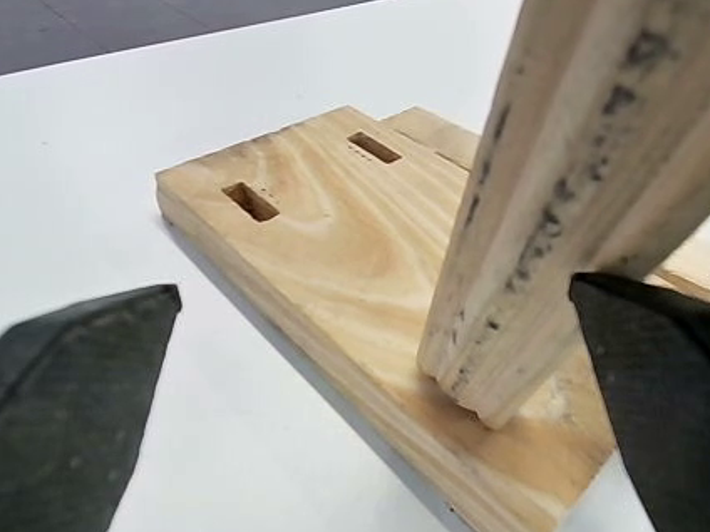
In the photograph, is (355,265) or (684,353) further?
(355,265)

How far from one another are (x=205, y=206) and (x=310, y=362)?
0.090m

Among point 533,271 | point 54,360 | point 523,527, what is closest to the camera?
point 54,360

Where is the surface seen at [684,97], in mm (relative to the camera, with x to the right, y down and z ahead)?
(47, -24, 75)

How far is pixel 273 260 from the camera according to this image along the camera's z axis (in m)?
0.208

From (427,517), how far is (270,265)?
0.359ft

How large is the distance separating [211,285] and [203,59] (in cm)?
26.3

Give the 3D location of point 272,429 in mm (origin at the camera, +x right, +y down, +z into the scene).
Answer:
(-30, 59, 182)

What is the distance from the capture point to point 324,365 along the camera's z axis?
19.3 cm

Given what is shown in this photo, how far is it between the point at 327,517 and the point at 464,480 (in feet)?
0.150

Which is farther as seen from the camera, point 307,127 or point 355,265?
point 307,127

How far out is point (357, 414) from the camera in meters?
0.188

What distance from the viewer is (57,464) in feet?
0.198

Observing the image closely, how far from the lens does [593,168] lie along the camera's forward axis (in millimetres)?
84

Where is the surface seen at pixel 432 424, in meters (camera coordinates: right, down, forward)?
(0.024, 0.050, 0.159)

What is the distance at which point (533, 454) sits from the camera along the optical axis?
0.155 meters

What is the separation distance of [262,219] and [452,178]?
101 millimetres

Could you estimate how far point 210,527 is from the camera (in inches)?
6.16

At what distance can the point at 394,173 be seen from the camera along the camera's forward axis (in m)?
0.265

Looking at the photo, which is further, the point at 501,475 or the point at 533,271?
the point at 501,475

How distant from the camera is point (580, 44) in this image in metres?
0.079

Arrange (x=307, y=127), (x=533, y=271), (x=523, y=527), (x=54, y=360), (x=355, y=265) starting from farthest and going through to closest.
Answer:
(x=307, y=127)
(x=355, y=265)
(x=523, y=527)
(x=533, y=271)
(x=54, y=360)
